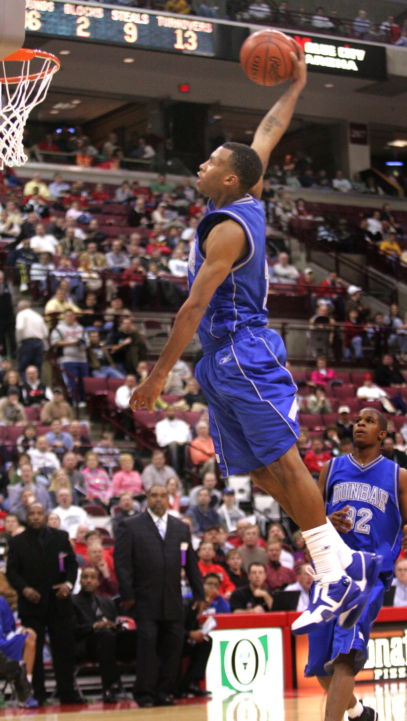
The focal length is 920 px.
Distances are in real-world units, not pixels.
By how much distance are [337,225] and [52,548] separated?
15.3 m

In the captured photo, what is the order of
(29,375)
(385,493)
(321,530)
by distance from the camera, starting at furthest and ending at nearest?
1. (29,375)
2. (385,493)
3. (321,530)

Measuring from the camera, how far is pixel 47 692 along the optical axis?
787cm

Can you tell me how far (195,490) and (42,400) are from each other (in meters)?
2.66

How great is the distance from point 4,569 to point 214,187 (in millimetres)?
5642

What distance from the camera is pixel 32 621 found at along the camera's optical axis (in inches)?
302

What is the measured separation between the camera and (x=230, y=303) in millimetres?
3848

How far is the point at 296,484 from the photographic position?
145 inches

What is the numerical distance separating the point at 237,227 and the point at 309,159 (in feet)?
69.7

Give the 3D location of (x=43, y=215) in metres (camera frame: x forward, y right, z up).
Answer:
(16.16, -2.81, 2.55)

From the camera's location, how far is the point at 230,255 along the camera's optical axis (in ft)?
12.0

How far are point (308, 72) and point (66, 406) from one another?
489 inches

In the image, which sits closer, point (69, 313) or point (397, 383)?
point (69, 313)

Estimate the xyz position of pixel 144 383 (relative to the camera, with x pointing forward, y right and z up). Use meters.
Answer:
(3.60, -0.23, -0.09)

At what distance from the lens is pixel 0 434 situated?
1129 cm

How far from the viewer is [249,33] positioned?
19.0m

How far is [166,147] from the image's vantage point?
22.4m

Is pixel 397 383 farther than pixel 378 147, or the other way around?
pixel 378 147

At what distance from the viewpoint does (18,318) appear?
12.5m

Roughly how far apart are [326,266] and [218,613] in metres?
12.9

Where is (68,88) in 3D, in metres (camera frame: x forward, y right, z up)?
(22.14, -3.26, 6.56)

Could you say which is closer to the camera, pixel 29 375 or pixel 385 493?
pixel 385 493

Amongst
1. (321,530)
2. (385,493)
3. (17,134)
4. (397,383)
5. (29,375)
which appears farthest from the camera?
(397,383)
